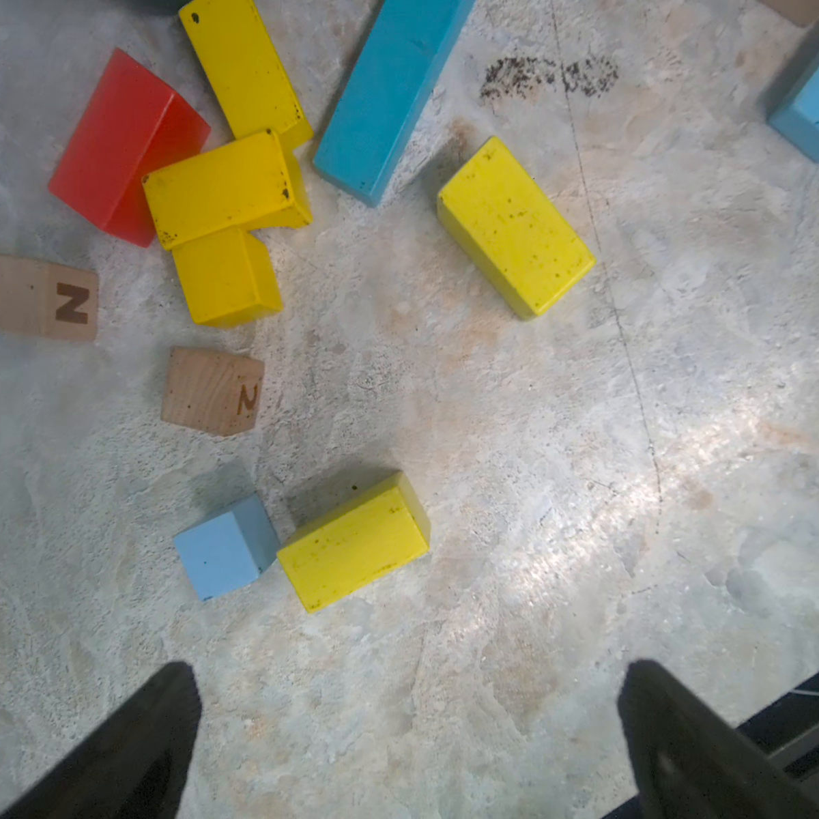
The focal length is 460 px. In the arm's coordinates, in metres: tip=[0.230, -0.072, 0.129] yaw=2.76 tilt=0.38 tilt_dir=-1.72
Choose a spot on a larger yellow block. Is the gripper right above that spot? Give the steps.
Larger yellow block: at (222, 263)
Going straight down, the gripper lands at: (433, 502)
Gap right in the image ≈ -0.081 m
Gap up in the image ≈ 0.097 m
Image right, in the arm's axes = (cos(yaw), sin(yaw)) = (cos(2.76), sin(2.76)) = (-0.928, 0.372)
Image up, in the arm's axes = (-sin(yaw), cos(yaw)) = (-0.372, -0.928)
Move = gap right × image right + gap up × image up = -0.081 × (-0.928, 0.372) + 0.097 × (-0.372, -0.928) = (0.039, -0.120) m
New position = tip + move = (0.230, -0.072) + (0.039, -0.120) = (0.269, -0.192) m
Distance to move = √(0.039² + (-0.120)²) = 0.126 m
Lined up (within 0.02 m)? 0.126 ≥ 0.02, so no
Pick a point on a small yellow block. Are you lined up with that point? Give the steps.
Small yellow block: at (246, 95)
Going straight down, the gripper lands at: (433, 502)
Gap right in the image ≈ -0.075 m
Gap up in the image ≈ 0.162 m
Image right, in the arm's axes = (cos(yaw), sin(yaw)) = (cos(2.76), sin(2.76)) = (-0.928, 0.372)
Image up, in the arm's axes = (-sin(yaw), cos(yaw)) = (-0.372, -0.928)
Move = gap right × image right + gap up × image up = -0.075 × (-0.928, 0.372) + 0.162 × (-0.372, -0.928) = (0.009, -0.178) m
New position = tip + move = (0.230, -0.072) + (0.009, -0.178) = (0.239, -0.250) m
Distance to move = √(0.009² + (-0.178)²) = 0.178 m
Lined up (within 0.02 m)? 0.178 ≥ 0.02, so no
